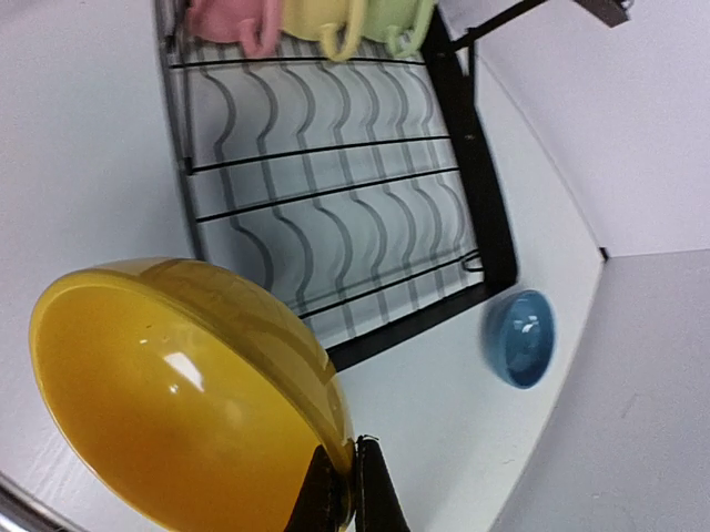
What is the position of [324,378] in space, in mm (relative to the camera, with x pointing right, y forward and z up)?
(-5, 89, -27)

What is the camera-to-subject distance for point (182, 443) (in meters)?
0.132

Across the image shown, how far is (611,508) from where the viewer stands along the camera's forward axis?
0.351 metres

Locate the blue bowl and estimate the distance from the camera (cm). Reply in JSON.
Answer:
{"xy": [519, 338], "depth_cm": 43.7}

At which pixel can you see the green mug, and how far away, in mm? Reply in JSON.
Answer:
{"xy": [394, 17], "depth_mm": 302}

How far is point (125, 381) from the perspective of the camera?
0.124 meters

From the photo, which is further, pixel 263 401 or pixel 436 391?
pixel 436 391

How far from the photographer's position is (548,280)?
1.644 ft

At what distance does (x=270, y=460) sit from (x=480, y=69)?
0.532 m

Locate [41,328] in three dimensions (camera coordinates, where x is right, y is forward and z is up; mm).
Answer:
(-89, 85, -18)

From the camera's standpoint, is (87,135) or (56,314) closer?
(56,314)

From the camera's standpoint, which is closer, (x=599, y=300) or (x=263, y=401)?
(x=263, y=401)

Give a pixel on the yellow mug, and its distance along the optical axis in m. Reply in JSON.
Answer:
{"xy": [322, 17], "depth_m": 0.272}

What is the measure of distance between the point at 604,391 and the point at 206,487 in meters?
0.588

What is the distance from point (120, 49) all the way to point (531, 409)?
63.4 cm

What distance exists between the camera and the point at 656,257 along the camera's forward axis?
54.5 cm

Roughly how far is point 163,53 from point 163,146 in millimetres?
87

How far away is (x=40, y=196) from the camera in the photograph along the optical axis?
0.708ft

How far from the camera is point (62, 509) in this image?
0.654 ft

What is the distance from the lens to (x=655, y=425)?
381 millimetres

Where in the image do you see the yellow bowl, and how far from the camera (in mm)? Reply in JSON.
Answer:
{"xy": [178, 376], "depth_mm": 136}
